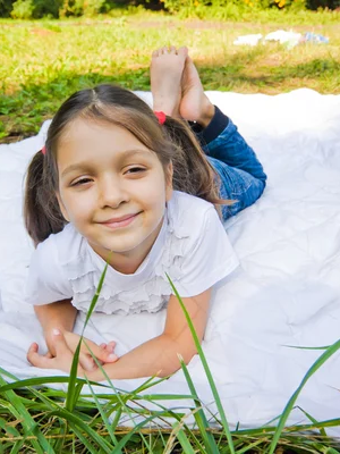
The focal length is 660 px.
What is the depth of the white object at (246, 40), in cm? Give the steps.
Edge pixels: (234, 40), (262, 39)
Physical size ≈ 9.8 cm
Apparent size = √((262 − 234)² + (40 − 39)²) = 28 px
Depth = focal length × physical size / apparent size = 660 × 9.8 / 28 = 231.0 cm
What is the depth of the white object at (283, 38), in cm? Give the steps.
Edge pixels: (267, 34), (299, 43)
Physical size ≈ 11.2 cm
Apparent size = √((299 − 267)² + (43 − 34)²) = 33 px
Depth = focal length × physical size / apparent size = 660 × 11.2 / 33 = 224.0 cm
